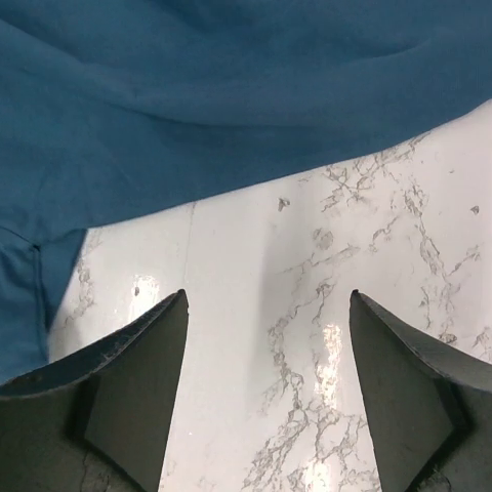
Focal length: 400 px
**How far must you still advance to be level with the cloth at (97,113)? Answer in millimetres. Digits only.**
141

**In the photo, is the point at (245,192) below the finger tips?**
no

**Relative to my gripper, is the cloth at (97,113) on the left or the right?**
left

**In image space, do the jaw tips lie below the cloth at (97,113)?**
yes

